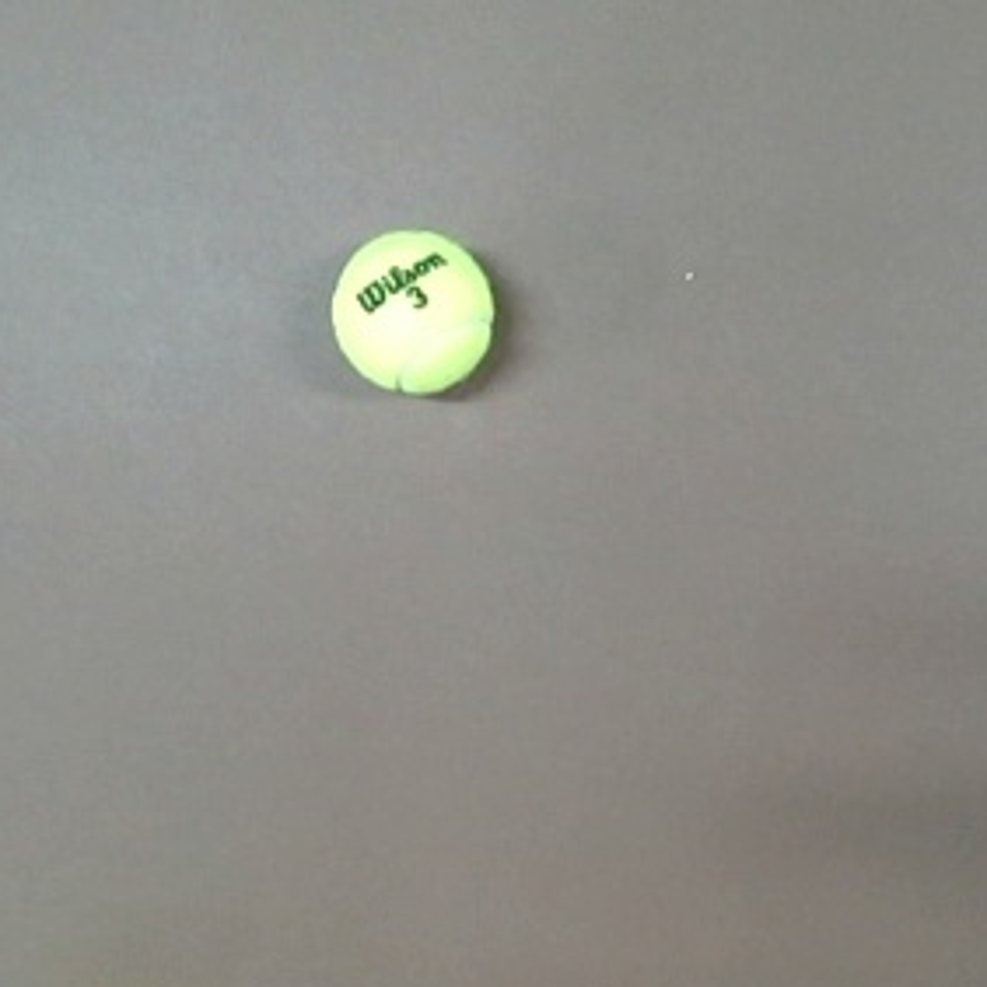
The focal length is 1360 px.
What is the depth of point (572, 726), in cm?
65.1
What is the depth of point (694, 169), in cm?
60.5
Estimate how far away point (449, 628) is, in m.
0.65
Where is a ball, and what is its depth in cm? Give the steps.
Pixel: (411, 302)
Edges: (413, 232), (413, 393)
Span in the image = 393 - 232 = 161 px
Real span ~ 6.6 cm
Distance = focal length * real span / span in the image = 1360 * 6.6 / 161 = 55.8 cm
